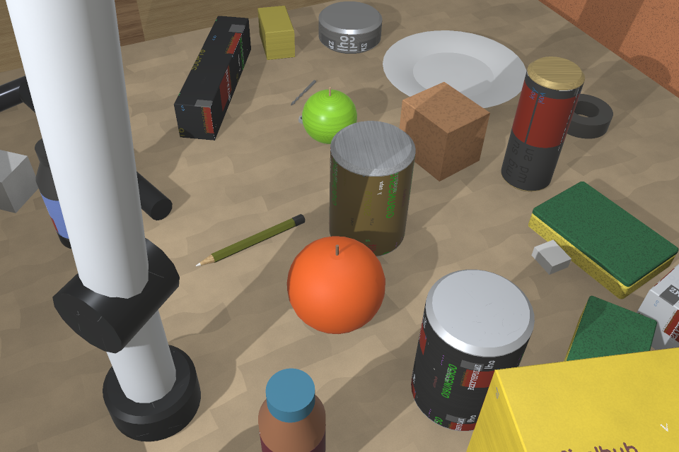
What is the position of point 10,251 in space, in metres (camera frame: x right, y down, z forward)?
(-0.309, 0.024, 0.622)

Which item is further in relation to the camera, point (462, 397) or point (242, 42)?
point (242, 42)

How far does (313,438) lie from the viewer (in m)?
0.416

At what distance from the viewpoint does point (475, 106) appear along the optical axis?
68.8 cm

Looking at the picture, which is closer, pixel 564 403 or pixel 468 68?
pixel 564 403

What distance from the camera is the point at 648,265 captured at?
1.950ft

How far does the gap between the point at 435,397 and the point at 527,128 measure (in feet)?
0.962

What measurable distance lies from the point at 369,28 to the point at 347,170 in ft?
1.220

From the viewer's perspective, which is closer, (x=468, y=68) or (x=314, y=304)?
(x=314, y=304)

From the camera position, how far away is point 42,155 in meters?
0.556

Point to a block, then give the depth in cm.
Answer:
(551, 257), 61.6 cm

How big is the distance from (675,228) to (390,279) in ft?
0.980

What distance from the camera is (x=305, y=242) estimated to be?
0.638 meters

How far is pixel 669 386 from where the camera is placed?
280 mm

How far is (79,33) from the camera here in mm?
256

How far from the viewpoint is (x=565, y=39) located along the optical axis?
36.03 inches

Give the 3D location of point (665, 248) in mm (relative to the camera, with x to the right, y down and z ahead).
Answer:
(300, 21, 609)

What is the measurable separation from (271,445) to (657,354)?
9.30 inches
